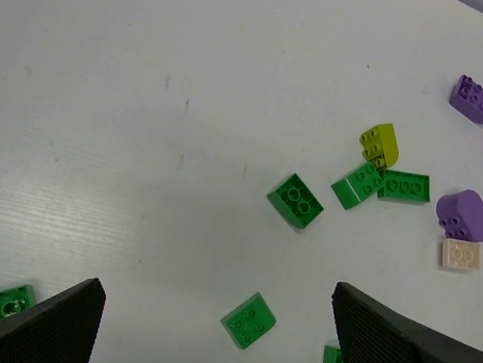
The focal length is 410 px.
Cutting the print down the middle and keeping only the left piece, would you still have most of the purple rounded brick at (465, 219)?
no
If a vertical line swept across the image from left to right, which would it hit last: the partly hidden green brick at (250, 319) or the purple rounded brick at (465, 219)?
the purple rounded brick
